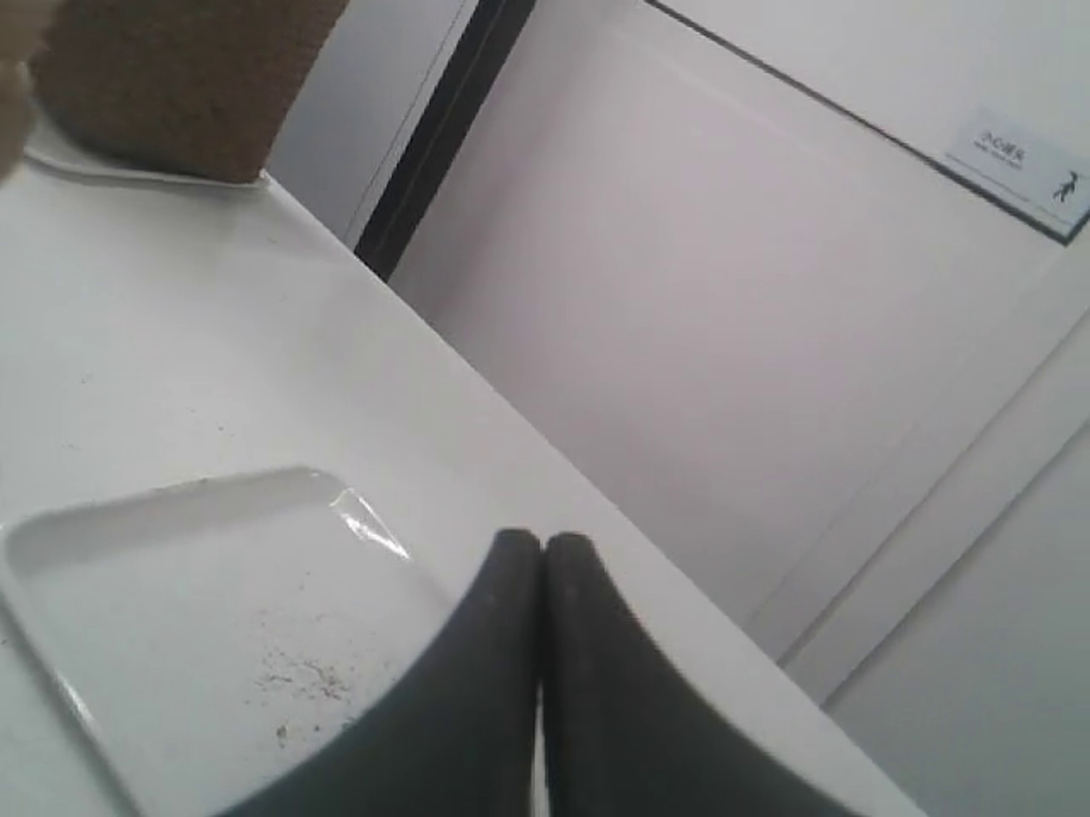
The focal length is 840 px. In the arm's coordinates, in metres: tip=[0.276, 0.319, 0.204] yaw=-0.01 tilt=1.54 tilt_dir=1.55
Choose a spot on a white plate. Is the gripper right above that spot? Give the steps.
White plate: pixel (213, 622)
Spot straight below the gripper: below the image
Offset right in the image ≈ -0.041 m
Offset up in the image ≈ 0.196 m
Image right, in the arm's axes = (cos(yaw), sin(yaw)) = (cos(-0.01), sin(-0.01)) = (1.000, -0.010)
Image up, in the arm's axes = (-sin(yaw), cos(yaw)) = (0.010, 1.000)
Move = offset right × image right + offset up × image up = -0.041 × (1.000, -0.010) + 0.196 × (0.010, 1.000) = (-0.039, 0.196) m
Goal = tip + move = (0.276, 0.319) + (-0.039, 0.196) = (0.237, 0.515) m
Distance to move = √((-0.039)² + 0.196²) = 0.200 m
Lined up (within 0.02 m)? 0.200 ≥ 0.02, so no
